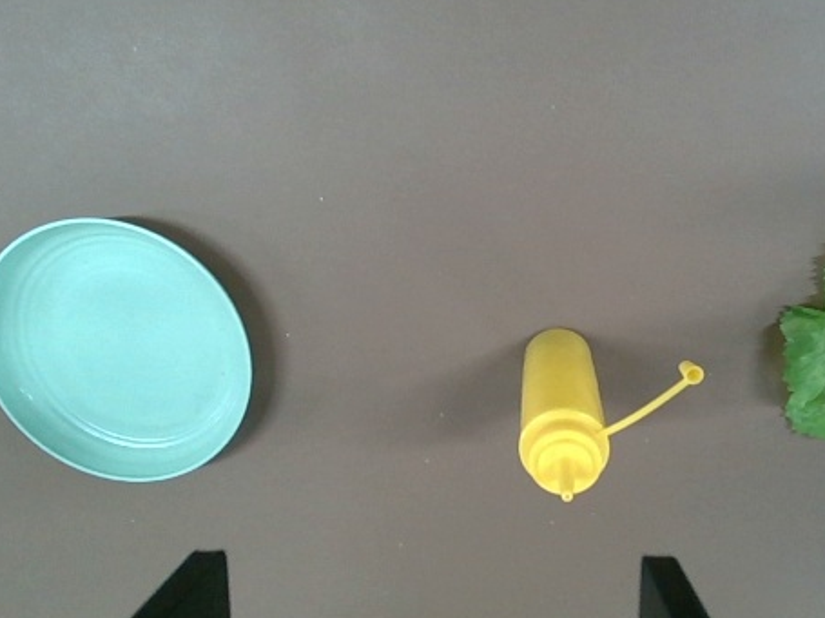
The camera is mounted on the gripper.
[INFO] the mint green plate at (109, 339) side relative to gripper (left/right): left
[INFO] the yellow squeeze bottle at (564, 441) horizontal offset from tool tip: 5.2 cm to the right
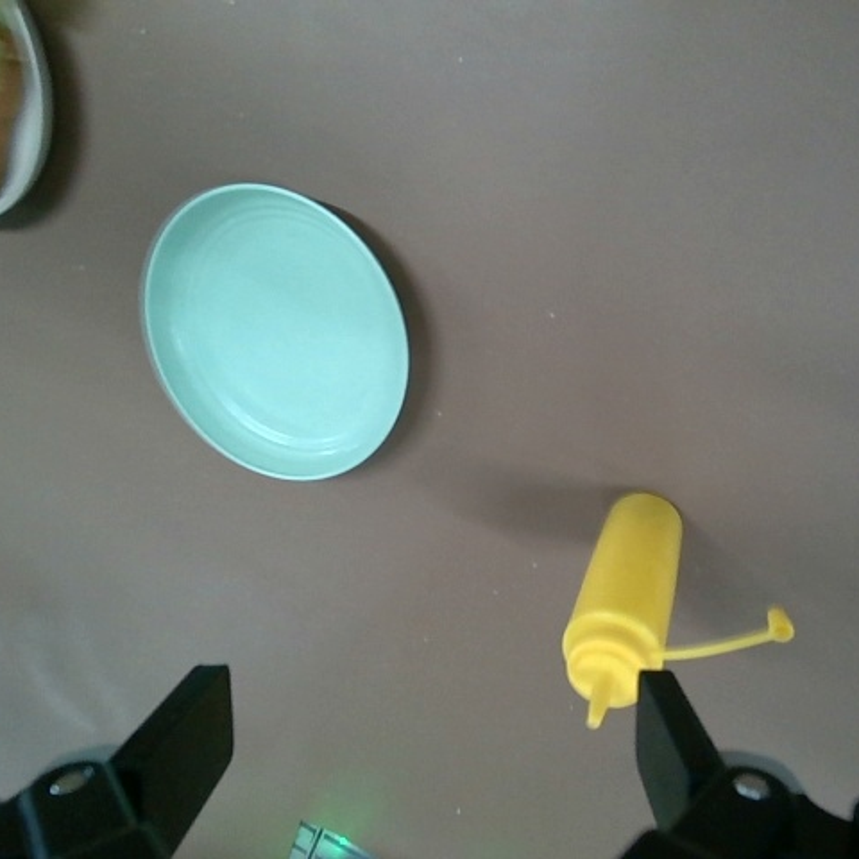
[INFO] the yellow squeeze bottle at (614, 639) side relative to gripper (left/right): right
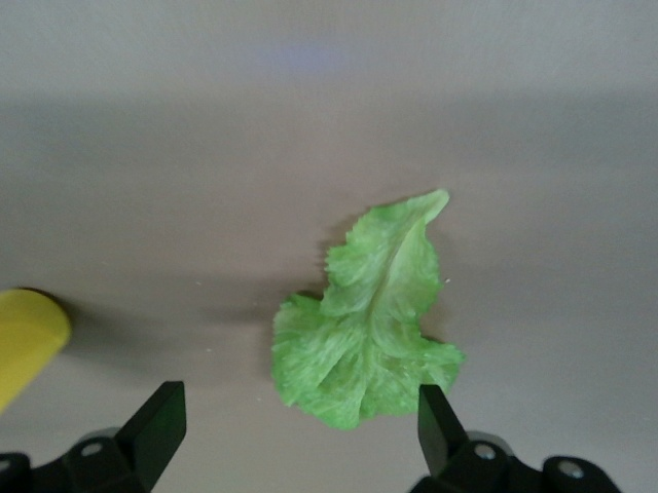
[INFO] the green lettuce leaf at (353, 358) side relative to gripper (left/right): right
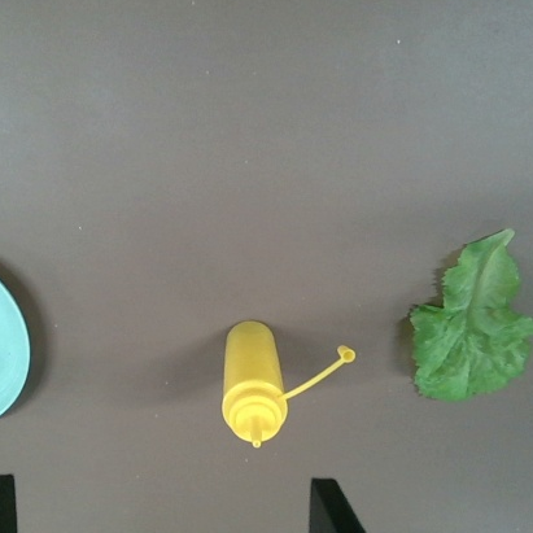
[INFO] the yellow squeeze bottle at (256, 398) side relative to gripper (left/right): right
